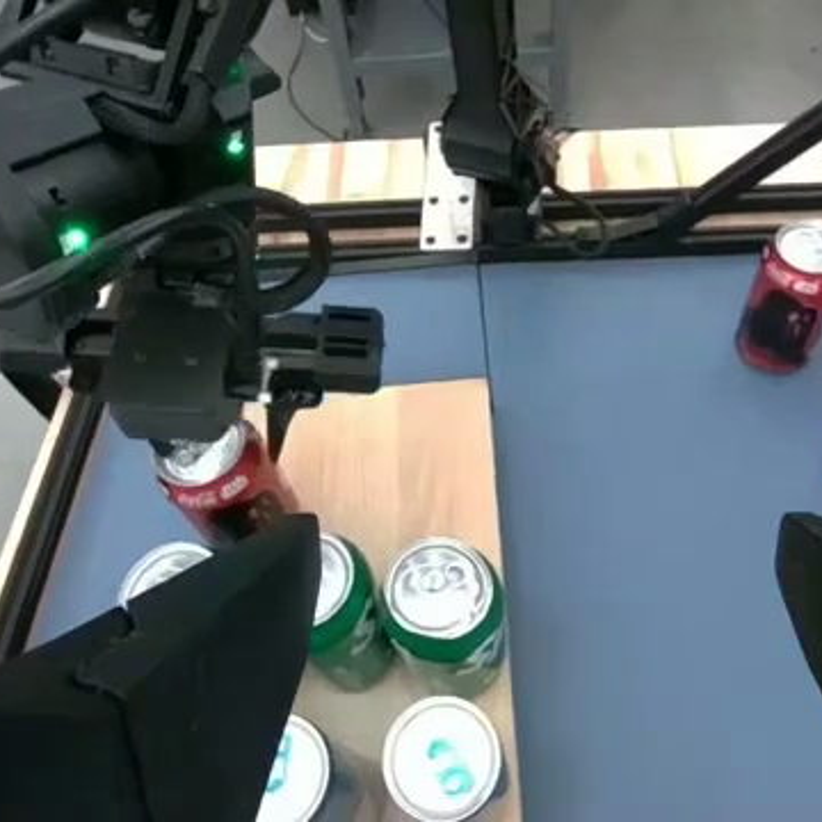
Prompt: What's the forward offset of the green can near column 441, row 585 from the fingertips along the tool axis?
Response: 22.7 cm

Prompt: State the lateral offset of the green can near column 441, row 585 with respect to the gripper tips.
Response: left 3.1 cm

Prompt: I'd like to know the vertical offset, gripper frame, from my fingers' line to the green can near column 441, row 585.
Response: down 15.2 cm

